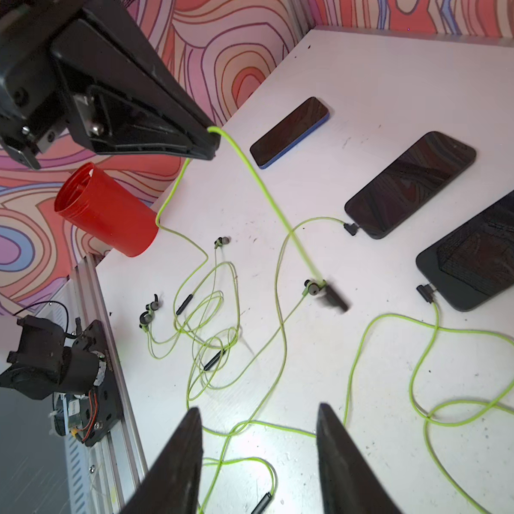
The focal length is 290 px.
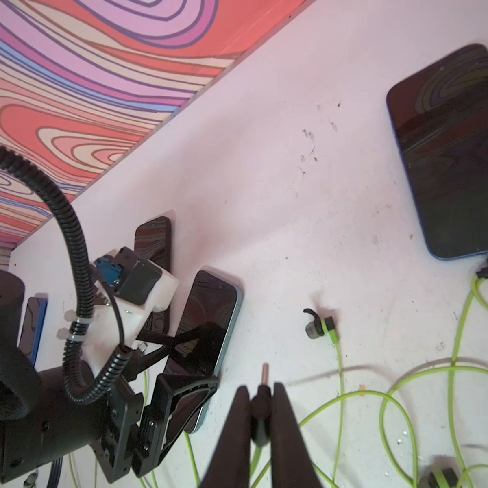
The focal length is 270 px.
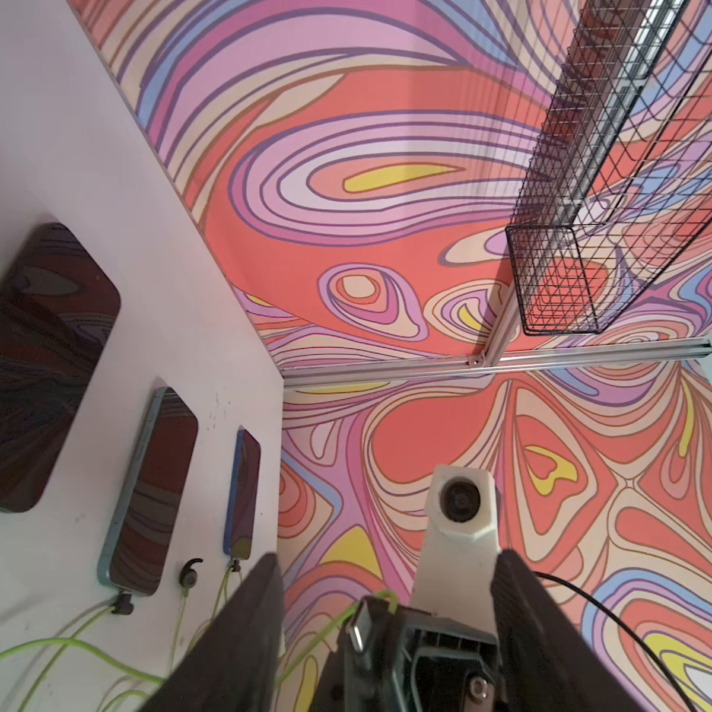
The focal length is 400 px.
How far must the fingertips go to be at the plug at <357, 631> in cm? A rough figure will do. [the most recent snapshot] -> About 3 cm straight-line.
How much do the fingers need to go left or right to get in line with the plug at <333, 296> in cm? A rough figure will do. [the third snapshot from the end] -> Maybe 9 cm right.
